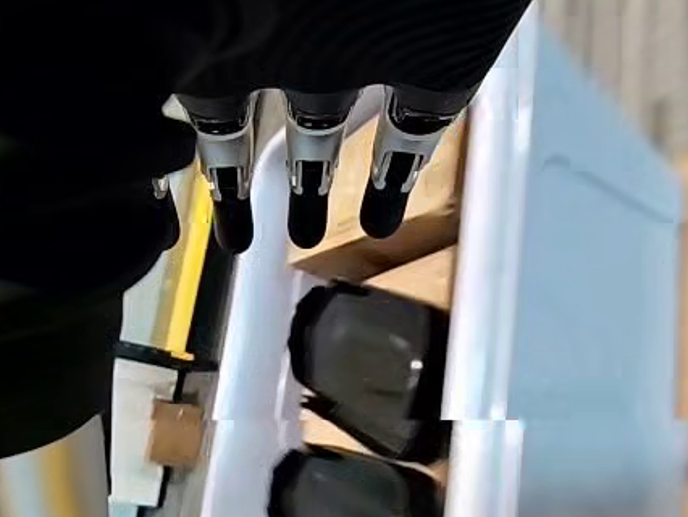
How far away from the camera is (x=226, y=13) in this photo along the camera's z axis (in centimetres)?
6.1

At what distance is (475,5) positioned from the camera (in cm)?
8.3

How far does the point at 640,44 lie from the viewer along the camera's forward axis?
0.79 m

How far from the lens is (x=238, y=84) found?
0.284 feet

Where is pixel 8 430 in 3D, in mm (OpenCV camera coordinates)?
(-38, 19, 53)

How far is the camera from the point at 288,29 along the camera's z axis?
7.5 cm

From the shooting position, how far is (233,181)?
157 millimetres

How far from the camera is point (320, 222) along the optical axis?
0.17m

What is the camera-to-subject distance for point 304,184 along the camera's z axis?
0.15 m

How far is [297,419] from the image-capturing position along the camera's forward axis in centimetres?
48.4
